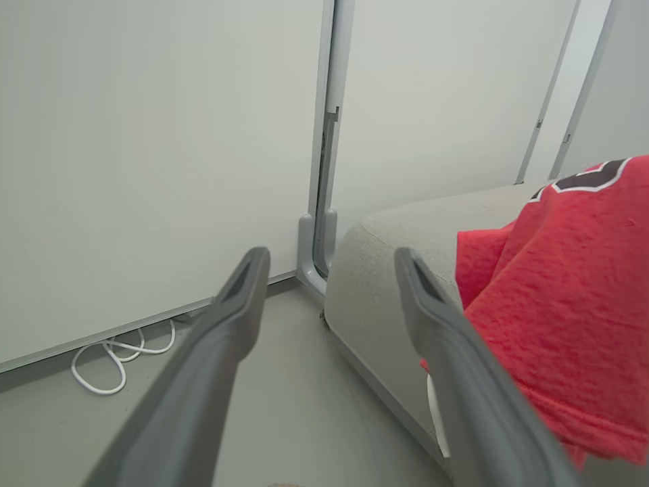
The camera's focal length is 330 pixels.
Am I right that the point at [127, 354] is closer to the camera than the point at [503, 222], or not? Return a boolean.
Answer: False
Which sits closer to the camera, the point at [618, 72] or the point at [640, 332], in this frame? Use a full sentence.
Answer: Measured from the camera, the closer of the point at [618, 72] and the point at [640, 332] is the point at [640, 332].
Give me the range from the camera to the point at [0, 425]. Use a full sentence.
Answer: The picture puts the point at [0, 425] at a depth of 56.1 cm.
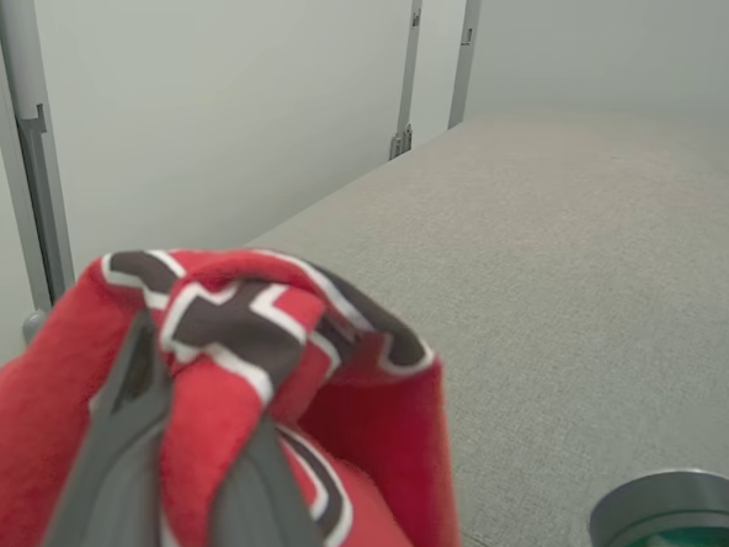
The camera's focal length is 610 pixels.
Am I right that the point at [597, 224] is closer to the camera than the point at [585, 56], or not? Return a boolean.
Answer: True
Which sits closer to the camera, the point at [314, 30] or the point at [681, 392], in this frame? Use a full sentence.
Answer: Measured from the camera, the closer of the point at [314, 30] and the point at [681, 392] is the point at [681, 392].
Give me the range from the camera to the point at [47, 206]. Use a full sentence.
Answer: The picture puts the point at [47, 206] at a depth of 68.4 cm.
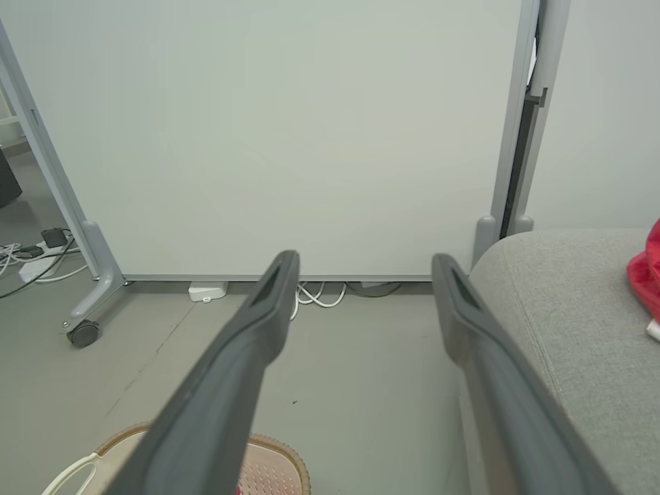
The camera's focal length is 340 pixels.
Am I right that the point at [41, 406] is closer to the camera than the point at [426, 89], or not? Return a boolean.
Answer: False
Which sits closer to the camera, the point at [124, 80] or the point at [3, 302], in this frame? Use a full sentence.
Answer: Measured from the camera, the closer of the point at [124, 80] and the point at [3, 302] is the point at [124, 80].
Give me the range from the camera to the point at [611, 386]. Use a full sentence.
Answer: The picture puts the point at [611, 386] at a depth of 22.5 cm.
